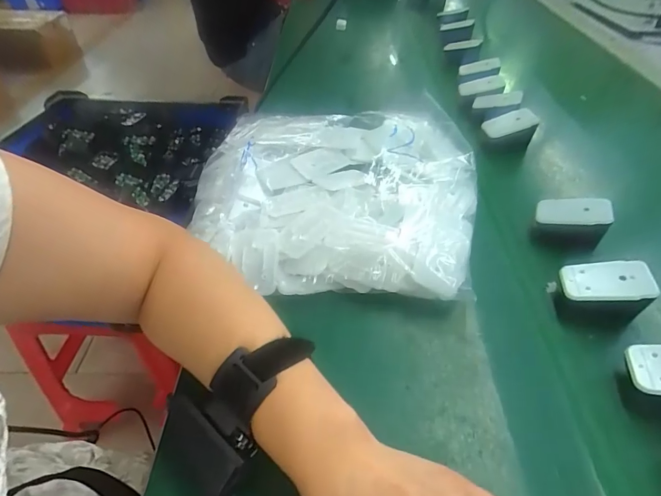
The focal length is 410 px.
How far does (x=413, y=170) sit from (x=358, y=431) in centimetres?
29.7

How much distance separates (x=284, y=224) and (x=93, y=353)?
2.988ft

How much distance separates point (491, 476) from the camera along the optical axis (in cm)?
27.1

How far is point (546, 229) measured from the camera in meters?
0.425

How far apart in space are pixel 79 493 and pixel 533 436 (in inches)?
14.30

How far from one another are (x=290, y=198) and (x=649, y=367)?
34.1 cm

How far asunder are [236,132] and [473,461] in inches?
17.76

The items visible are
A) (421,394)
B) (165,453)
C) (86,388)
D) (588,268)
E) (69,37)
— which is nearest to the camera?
(165,453)

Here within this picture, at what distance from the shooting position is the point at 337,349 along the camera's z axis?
1.144 ft

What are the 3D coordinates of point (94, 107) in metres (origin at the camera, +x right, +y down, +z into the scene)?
(-0.502, -0.299, 0.880)

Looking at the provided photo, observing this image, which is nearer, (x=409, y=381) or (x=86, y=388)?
(x=409, y=381)

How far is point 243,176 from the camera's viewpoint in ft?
1.446

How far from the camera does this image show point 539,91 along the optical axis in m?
1.177

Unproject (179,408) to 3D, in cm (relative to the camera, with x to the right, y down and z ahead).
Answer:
(-9.9, 10.6, 27.2)

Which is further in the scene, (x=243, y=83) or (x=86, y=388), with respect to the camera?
(x=243, y=83)

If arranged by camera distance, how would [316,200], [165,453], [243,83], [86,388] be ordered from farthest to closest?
[243,83] → [86,388] → [316,200] → [165,453]

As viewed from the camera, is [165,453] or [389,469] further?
[165,453]

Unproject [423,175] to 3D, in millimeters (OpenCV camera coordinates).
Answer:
(101, -79, 450)

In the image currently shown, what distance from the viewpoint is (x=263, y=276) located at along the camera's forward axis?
1.241ft

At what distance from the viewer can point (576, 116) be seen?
1.138 metres

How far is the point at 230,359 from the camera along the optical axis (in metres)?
0.256

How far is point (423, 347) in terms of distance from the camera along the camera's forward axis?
0.344m

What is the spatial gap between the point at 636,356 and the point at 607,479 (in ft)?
0.305
